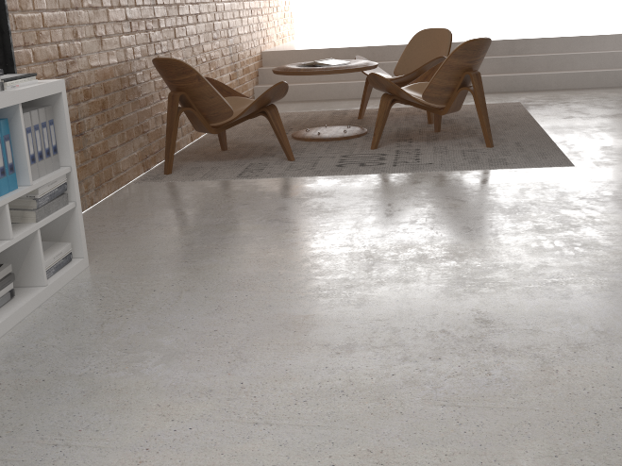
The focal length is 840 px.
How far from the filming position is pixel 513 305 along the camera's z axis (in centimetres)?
285

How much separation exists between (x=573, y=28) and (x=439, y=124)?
506cm

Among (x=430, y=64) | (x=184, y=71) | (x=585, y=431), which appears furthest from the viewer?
(x=430, y=64)

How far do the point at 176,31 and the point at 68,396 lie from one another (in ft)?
14.2

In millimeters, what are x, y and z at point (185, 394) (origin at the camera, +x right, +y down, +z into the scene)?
(-349, 452, 2418)

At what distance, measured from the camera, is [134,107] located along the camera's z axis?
17.8 ft

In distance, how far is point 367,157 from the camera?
18.4 ft

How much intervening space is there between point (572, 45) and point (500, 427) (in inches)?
304

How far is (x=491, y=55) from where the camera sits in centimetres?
911

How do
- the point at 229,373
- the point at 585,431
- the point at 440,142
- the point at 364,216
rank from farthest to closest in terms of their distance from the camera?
1. the point at 440,142
2. the point at 364,216
3. the point at 229,373
4. the point at 585,431

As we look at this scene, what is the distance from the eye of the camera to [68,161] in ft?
11.5

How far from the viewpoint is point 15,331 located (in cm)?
300

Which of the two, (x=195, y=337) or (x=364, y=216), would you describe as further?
(x=364, y=216)

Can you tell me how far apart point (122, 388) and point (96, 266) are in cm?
127

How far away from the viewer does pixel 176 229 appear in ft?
13.6

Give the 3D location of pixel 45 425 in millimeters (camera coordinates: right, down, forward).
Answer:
(-697, 507, 2314)

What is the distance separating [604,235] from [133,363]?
2.05 meters

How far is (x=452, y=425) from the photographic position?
2.12 meters

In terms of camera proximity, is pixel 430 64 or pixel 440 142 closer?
pixel 440 142

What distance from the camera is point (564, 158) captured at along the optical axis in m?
5.12

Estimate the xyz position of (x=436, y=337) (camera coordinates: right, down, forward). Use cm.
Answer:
(40, 33, 265)

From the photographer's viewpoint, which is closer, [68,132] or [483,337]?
[483,337]

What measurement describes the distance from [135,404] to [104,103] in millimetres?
2910
